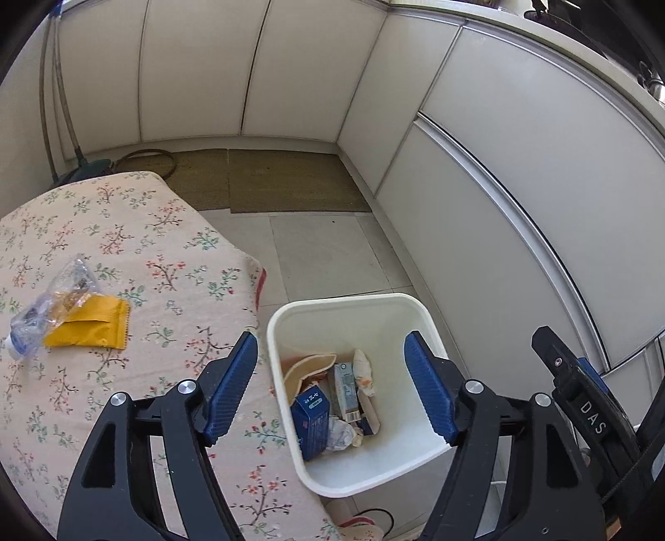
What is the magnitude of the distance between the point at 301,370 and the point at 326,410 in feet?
0.27

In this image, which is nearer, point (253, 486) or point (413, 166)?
point (253, 486)

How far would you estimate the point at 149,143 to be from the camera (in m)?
0.70

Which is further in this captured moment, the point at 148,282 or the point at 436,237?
the point at 436,237

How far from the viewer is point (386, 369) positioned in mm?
420

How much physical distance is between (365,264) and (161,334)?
0.60 meters

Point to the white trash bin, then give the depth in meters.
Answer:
(353, 304), 0.325 meters

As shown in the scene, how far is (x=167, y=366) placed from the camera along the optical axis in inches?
8.10

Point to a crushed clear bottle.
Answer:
(54, 308)

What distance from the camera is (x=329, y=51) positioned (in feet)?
2.11

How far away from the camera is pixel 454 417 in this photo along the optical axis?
0.06 meters

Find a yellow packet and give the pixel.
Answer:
(89, 327)

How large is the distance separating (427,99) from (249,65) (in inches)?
22.82

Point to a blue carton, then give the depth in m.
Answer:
(311, 425), 0.340 m

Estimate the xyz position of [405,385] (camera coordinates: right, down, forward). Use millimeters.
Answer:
(118, 183, 374)

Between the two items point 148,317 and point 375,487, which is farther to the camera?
point 375,487

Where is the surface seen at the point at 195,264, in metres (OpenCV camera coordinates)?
(-0.169, -0.009, 0.286)

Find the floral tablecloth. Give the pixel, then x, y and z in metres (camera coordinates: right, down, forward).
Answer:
(175, 258), at (-0.199, -0.017, 0.281)

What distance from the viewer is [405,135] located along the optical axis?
628 mm

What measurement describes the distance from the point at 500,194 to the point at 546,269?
17.3 cm

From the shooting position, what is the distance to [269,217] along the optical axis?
2.427ft

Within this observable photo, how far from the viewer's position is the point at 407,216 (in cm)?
67.7
